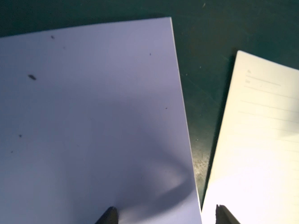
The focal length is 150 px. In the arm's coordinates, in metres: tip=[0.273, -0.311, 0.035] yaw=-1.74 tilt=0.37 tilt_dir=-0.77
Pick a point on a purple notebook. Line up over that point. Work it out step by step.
Purple notebook: at (71, 121)
Spot straight below the gripper: (161, 185)
Error right in the image ≈ -0.057 m
Error up in the image ≈ 0.049 m
Image right, in the arm's axes = (cos(yaw), sin(yaw)) = (cos(-1.74), sin(-1.74)) = (-0.168, -0.986)
Image up, in the arm's axes = (-sin(yaw), cos(yaw)) = (0.986, -0.168)
Move = error right × image right + error up × image up = -0.057 × (-0.168, -0.986) + 0.049 × (0.986, -0.168) = (0.058, 0.048) m
Target = tip + move = (0.273, -0.311) + (0.058, 0.048) = (0.331, -0.263) m
Length of the move = √(0.058² + 0.048²) = 0.075 m
Already lined up (within 0.02 m)? 0.075 ≥ 0.02, so no
